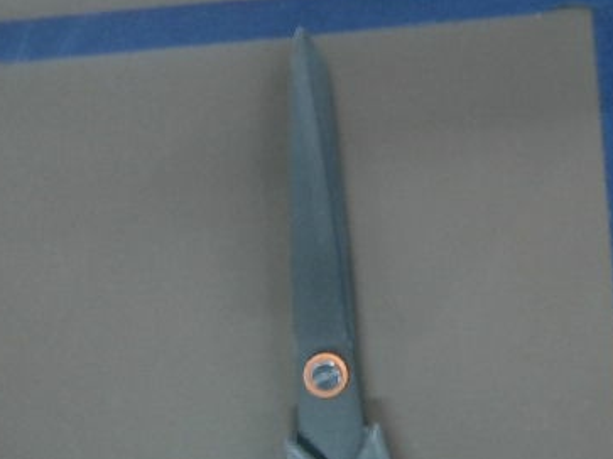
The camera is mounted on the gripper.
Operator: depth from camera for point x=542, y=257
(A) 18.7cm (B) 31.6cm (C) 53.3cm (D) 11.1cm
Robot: (A)
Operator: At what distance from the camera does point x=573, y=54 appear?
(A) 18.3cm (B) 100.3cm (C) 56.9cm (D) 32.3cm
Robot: (A)
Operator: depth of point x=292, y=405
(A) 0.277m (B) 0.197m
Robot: (B)
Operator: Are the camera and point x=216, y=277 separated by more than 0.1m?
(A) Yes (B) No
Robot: (A)
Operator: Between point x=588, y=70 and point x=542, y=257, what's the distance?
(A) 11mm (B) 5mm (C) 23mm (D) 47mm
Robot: (D)
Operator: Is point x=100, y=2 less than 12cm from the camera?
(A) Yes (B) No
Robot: (B)
